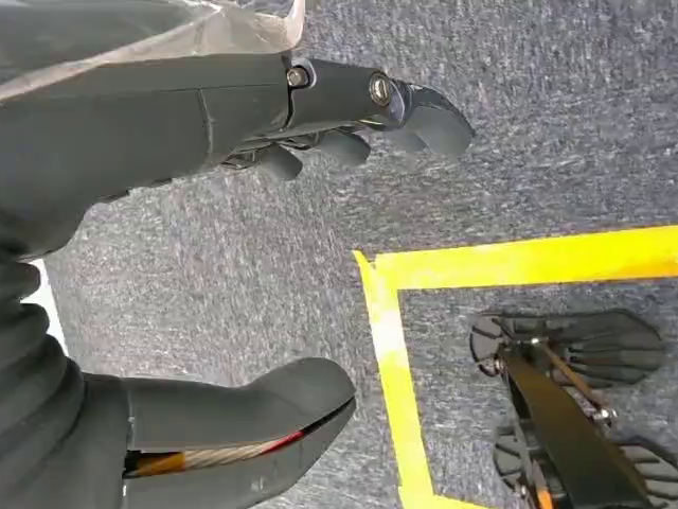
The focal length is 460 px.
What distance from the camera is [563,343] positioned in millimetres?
621

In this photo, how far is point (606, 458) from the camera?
33.6 cm

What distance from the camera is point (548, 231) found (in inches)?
24.32

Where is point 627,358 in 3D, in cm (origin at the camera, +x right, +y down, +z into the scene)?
(38.3, 13.9, 58.4)

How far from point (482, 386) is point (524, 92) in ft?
1.474

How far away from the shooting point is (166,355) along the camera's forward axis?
1.221 metres

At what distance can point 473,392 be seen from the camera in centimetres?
74.1

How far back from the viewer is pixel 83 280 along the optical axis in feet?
4.579

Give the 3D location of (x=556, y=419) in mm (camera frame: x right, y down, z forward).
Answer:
(197, 149, 400)

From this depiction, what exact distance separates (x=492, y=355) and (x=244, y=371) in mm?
599

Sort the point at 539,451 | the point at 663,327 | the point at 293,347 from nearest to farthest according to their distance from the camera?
the point at 539,451 → the point at 663,327 → the point at 293,347

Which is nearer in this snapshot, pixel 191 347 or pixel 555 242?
pixel 555 242

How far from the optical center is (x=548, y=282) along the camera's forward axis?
63.2 centimetres

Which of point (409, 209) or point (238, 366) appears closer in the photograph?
point (409, 209)

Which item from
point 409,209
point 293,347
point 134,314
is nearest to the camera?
point 409,209

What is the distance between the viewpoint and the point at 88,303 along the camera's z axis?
1.402m

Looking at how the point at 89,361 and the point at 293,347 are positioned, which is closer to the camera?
the point at 293,347

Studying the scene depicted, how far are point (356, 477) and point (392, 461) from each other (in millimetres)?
110

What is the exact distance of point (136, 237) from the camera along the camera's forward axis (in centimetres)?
118.8

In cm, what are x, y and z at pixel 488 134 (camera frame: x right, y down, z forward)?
(21.1, -16.9, 63.5)

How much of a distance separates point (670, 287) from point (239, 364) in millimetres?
850

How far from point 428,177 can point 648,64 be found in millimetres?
307

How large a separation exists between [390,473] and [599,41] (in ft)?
2.622
